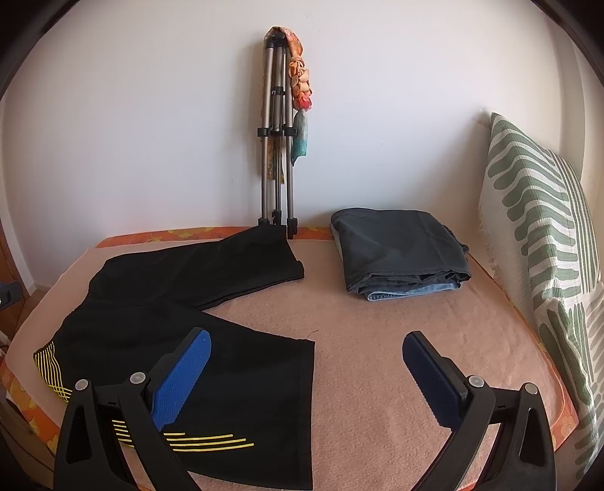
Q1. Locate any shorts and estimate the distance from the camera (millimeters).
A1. (181, 295), 347 mm

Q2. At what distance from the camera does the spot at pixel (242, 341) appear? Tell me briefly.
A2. The depth of the spot at pixel (242, 341) is 276 mm.

